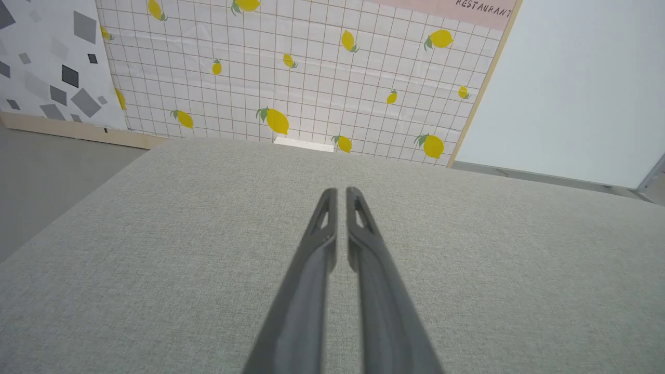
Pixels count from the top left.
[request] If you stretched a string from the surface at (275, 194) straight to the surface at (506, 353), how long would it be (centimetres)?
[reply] Looks like 27.0 cm.
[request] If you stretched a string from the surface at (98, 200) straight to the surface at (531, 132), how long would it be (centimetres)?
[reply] Looks like 145.6 cm.
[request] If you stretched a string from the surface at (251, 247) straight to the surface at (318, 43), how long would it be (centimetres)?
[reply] Looks like 74.6 cm.
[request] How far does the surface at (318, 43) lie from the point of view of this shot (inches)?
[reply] 31.7 in from the camera.
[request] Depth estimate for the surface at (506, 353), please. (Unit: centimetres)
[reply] I'd say 19.0 cm.
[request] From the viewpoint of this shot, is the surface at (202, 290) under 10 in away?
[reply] Yep
